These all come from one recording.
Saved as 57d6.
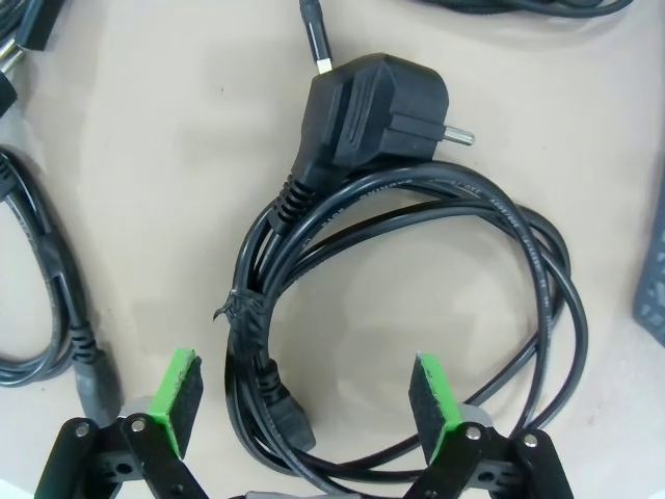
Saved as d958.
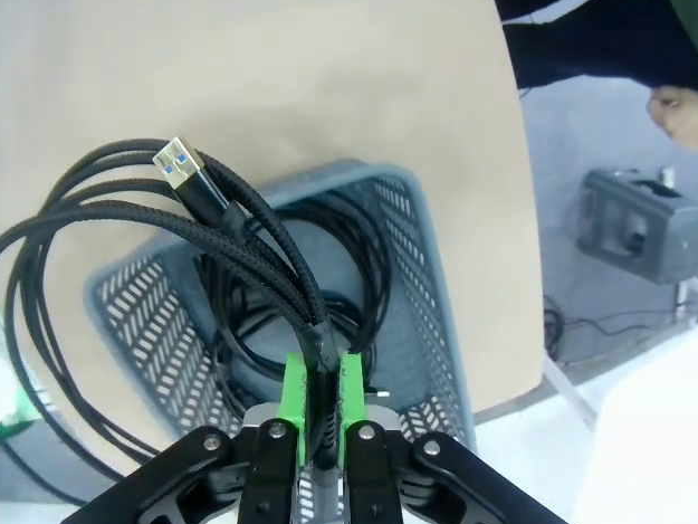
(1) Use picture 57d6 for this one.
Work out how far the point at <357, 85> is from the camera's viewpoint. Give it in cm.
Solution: Measured from the camera, the point at <357, 85> is 9.8 cm away.
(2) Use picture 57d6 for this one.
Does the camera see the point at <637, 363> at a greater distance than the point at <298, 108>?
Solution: Yes
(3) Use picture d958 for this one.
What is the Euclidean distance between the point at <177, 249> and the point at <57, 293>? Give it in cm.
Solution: The point at <177, 249> and the point at <57, 293> are 15.5 cm apart.
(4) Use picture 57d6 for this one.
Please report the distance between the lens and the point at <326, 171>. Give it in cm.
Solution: Along the camera's viewing axis, the point at <326, 171> is 10.9 cm out.
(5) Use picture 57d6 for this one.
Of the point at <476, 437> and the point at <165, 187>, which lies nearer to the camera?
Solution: Between the point at <476, 437> and the point at <165, 187>, the lens is nearest to the point at <476, 437>.
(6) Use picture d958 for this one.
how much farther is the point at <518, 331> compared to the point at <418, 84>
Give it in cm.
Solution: Measured from the camera, the point at <518, 331> sits behind the point at <418, 84> by 10.5 cm.
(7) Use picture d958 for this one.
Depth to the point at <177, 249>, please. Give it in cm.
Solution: The point at <177, 249> has a depth from the camera of 34.0 cm.
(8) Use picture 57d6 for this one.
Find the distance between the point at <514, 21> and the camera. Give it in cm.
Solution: The point at <514, 21> is at a depth of 11.8 cm.
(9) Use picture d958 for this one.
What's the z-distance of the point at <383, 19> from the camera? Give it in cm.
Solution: The depth of the point at <383, 19> is 29.5 cm.
